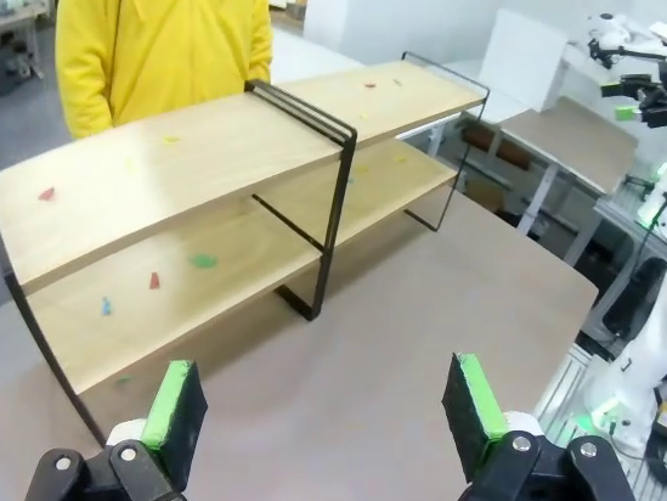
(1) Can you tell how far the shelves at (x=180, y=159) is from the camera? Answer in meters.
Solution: 0.454 m, roughly.
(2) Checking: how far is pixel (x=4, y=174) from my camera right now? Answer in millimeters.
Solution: 387 mm or so.
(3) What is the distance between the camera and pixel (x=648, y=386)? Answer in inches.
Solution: 28.8 in, roughly.
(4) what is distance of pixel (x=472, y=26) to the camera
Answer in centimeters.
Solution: 278.7 cm, roughly.
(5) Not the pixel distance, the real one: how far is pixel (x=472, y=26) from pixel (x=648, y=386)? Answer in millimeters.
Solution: Around 2816 mm.
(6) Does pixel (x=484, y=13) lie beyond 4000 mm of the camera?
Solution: no
